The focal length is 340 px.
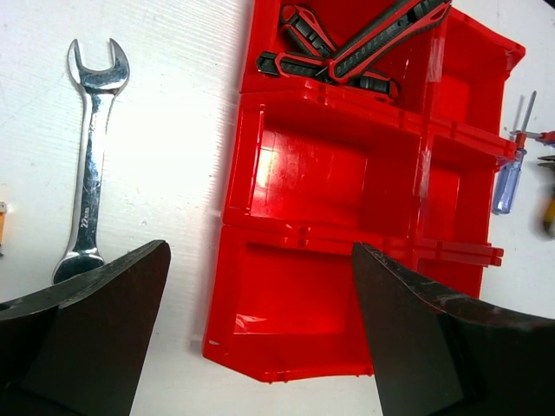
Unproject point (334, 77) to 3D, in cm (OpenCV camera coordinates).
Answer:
(5.7, -12.1, 30.7)

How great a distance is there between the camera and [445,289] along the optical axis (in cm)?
9.1

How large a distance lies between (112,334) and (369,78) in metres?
0.32

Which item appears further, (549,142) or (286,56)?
(549,142)

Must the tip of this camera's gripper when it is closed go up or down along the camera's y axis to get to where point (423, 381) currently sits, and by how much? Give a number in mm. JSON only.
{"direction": "down", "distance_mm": 23}

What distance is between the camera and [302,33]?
1.106 ft

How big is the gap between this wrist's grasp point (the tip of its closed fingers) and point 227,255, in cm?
15.4

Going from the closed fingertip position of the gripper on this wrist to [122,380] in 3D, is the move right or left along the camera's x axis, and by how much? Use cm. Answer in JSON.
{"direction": "left", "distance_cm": 4.1}

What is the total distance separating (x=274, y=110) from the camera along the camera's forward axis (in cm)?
30.5

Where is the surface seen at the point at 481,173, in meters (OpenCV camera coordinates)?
(0.268, -0.048, 0.430)

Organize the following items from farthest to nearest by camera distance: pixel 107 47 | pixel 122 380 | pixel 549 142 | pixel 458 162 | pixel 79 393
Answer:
pixel 549 142
pixel 458 162
pixel 107 47
pixel 122 380
pixel 79 393

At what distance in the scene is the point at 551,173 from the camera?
0.54 m

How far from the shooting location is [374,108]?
0.30 m

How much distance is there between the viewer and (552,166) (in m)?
0.54

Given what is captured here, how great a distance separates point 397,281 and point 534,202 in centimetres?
57.0

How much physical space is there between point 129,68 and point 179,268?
0.607 feet

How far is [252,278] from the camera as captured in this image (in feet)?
1.13

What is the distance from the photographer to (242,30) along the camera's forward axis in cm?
33.8

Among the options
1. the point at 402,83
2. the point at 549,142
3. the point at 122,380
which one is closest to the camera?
the point at 122,380

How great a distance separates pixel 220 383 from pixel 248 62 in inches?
12.18

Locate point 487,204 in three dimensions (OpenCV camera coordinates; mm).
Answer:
(270, -9, 420)

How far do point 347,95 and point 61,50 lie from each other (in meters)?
0.24

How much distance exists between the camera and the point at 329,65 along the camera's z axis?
0.30 metres

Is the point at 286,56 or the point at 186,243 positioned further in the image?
the point at 186,243

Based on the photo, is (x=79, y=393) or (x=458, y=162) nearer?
(x=79, y=393)

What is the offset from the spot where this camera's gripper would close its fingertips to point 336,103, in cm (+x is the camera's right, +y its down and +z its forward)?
(6.1, -10.8, 13.9)

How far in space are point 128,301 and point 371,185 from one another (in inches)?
12.55
